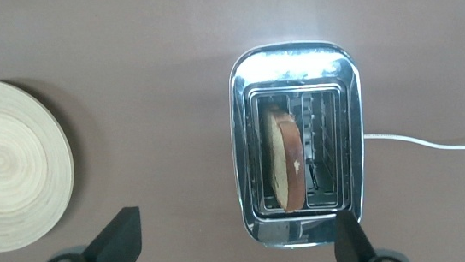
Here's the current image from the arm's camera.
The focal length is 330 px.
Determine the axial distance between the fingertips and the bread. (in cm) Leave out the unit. 18.0
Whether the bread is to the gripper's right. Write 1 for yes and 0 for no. 1
